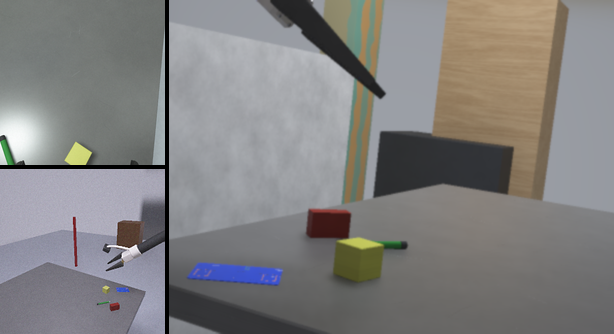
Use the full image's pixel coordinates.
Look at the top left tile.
Now find how far the pen at (x=6, y=150) is from the block at (x=78, y=155).
[A] 13.4 cm
[B] 38.6 cm
[C] 7.9 cm
[D] 22.7 cm
[A] 13.4 cm
From this vantage point, how far off is the block at (x=78, y=155)?
[A] 13.7 cm
[B] 24.9 cm
[B] 24.9 cm
Depth of the pen at (x=6, y=150) from the viewer?
[A] 14.4 cm
[B] 26.7 cm
[C] 49.4 cm
[D] 91.6 cm
[B] 26.7 cm
For this photo, is the surface at (x=105, y=60) or the surface at (x=103, y=100) closer to the camera?
[A] the surface at (x=103, y=100)
[B] the surface at (x=105, y=60)
[A] the surface at (x=103, y=100)
Are the camera and the surface at (x=138, y=140) separated by more than 10 cm?
[A] No
[B] Yes
[B] Yes
distance from camera to the surface at (x=121, y=12)?
[A] 94.8 cm
[B] 48.8 cm
[B] 48.8 cm
What's farther from the viewpoint: the surface at (x=150, y=95) or the surface at (x=54, y=7)?
[A] the surface at (x=54, y=7)
[B] the surface at (x=150, y=95)
[A] the surface at (x=54, y=7)
More than 70 cm between the camera and the surface at (x=57, y=56)?
[A] No
[B] Yes
[A] No
